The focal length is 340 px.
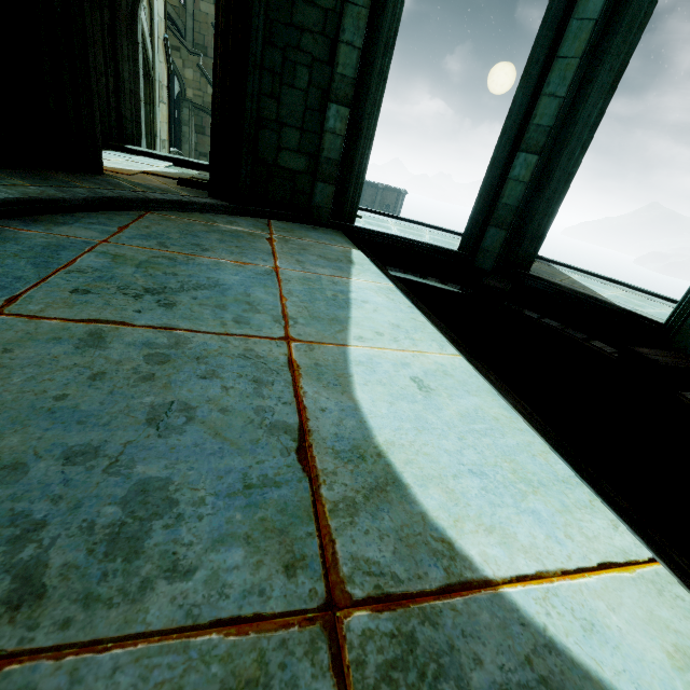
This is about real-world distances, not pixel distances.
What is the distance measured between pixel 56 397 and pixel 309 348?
4.33 ft

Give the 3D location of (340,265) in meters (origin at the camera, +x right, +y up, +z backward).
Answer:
(-0.06, 1.00, -4.37)

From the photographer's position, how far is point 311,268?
3961 millimetres

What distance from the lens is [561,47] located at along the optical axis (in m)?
5.04

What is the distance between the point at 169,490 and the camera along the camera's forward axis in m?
1.21

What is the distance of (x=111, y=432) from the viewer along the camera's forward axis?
137 centimetres

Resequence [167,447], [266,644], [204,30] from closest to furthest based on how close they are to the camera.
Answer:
[266,644]
[167,447]
[204,30]

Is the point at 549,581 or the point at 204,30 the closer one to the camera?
the point at 549,581

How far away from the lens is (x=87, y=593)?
0.91 m

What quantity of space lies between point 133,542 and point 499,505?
4.53ft

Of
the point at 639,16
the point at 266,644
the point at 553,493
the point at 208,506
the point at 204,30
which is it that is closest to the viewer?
the point at 266,644

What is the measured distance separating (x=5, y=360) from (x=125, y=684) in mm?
1507

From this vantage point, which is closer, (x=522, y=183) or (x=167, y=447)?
(x=167, y=447)

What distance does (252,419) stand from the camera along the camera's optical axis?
5.27 feet

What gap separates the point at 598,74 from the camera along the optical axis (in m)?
5.09

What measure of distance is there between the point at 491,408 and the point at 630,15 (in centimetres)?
640

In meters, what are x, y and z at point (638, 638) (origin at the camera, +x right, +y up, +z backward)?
(0.95, -0.95, -1.12)

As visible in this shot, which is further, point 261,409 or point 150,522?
point 261,409

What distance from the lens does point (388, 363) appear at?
2.38 meters

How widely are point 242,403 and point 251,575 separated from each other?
0.80 meters

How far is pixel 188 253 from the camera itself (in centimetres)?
347

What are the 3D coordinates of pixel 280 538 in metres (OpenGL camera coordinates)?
(-0.21, -0.64, -1.15)

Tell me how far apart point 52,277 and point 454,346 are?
3.27 metres
